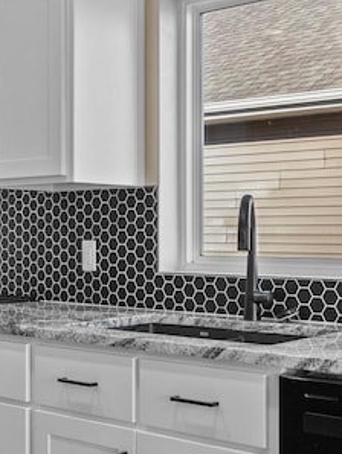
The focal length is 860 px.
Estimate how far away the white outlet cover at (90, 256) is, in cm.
329.7
